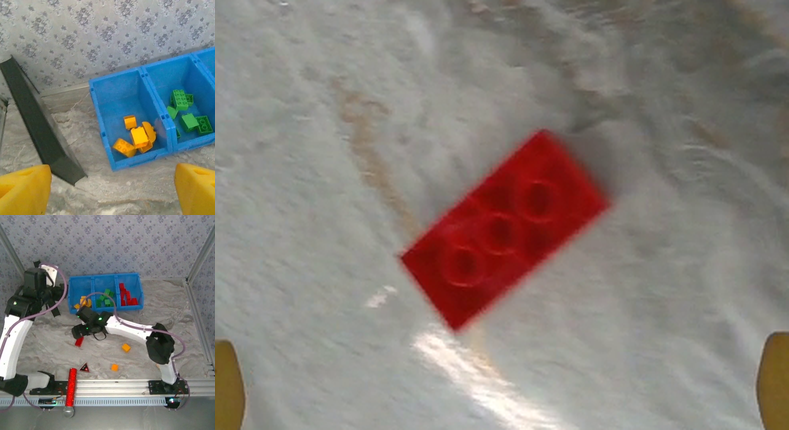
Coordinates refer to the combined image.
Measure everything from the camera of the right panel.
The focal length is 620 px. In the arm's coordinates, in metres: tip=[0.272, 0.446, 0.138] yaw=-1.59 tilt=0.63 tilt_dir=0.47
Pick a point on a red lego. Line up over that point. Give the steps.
Red lego: at (504, 228)
Where the gripper would land: (616, 276)
Gap right in the picture ≈ -0.031 m
Gap up in the picture ≈ 0.017 m
Picture right, in the arm's axes = (cos(yaw), sin(yaw)) = (cos(-1.59), sin(-1.59)) = (-0.019, -1.000)
Picture up, in the arm's axes = (-sin(yaw), cos(yaw)) = (1.000, -0.019)
Move = gap right * picture right + gap up * picture up = -0.031 * (-0.019, -1.000) + 0.017 * (1.000, -0.019) = (0.018, 0.031) m
New position = tip + move = (0.272, 0.446) + (0.018, 0.031) = (0.290, 0.477) m
Distance to move = sqrt(0.018^2 + 0.031^2) = 0.036 m
Lined up to begin with (within 0.02 m)? 0.036 >= 0.02, so no
